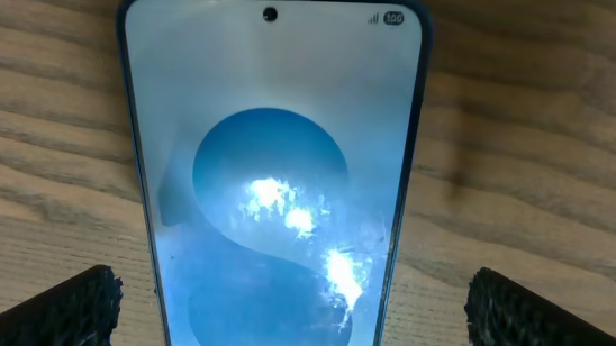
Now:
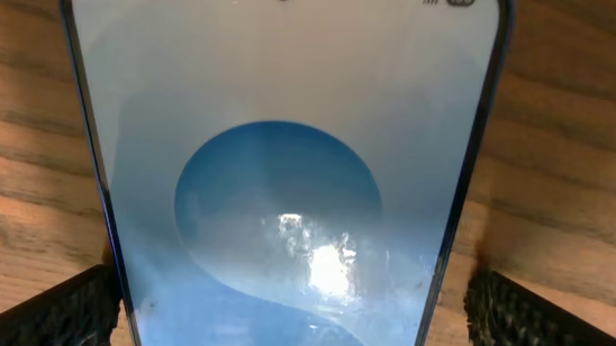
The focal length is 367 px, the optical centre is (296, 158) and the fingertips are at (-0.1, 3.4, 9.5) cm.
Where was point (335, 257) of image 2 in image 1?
[312, 215]
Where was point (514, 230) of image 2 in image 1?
[444, 192]
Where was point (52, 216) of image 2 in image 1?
[80, 193]
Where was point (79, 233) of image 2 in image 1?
[101, 206]
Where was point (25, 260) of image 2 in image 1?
[60, 230]
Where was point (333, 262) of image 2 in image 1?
[307, 219]
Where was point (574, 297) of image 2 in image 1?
[501, 247]
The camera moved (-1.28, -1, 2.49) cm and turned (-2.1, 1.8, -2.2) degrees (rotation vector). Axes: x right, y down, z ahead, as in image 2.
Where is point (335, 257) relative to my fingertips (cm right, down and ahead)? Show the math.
In image 1: (312, 215)
Lens distortion: small
With the camera's turn undone = (312, 215) rotated by (2.1, -1.8, 2.2) degrees = (298, 202)
Parallax in y = 202 − 257 = -55 px
Pixels from centre = 202 − 158 = 44 px
Depth = (focal length × move down − pixels from centre × move ahead) ÷ parallax = (367 × (-1) − 44 × 2.49) ÷ (-55) = (-367 − 109.56) ÷ (-55) = -476.56 ÷ (-55) = 8.7 cm
Right of the camera = (x − centre x) × depth ÷ focal length = (335 − 296) × 8.7 ÷ 367 = 0.9 cm
Down from the camera = (y − centre y) × depth ÷ focal length = (257 − 158) × 8.7 ÷ 367 = 2.3 cm
Offset = (right, down, depth) − fingertips = (0.9, 2.3, 8.7) − (-0.1, 3.4, 9.5) = (1.0, -1.1, -0.8) cm
Between the fingers? maybe
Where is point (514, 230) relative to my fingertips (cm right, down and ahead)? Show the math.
In image 1: (444, 192)
Lens distortion: small
With the camera's turn undone = (444, 192) rotated by (2.1, -1.8, 2.2) degrees = (429, 183)
Parallax in x = 429 − 514 = -85 px
Pixels from centre = 429 − 296 = 133 px
Depth = (focal length × move right − pixels from centre × move ahead) ÷ parallax = (367 × (-1.28) − 133 × 2.49) ÷ (-85) = (-469.76 − 331.17) ÷ (-85) = -800.93 ÷ (-85) = 9.4 cm
Right of the camera = (x − centre x) × depth ÷ focal length = (514 − 296) × 9.4 ÷ 367 = 5.6 cm
Down from the camera = (y − centre y) × depth ÷ focal length = (230 − 158) × 9.4 ÷ 367 = 1.8 cm
Offset = (right, down, depth) − fingertips = (5.6, 1.8, 9.4) − (-0.1, 3.4, 9.5) = (5.7, -1.6, -0.1) cm
Between the fingers? no
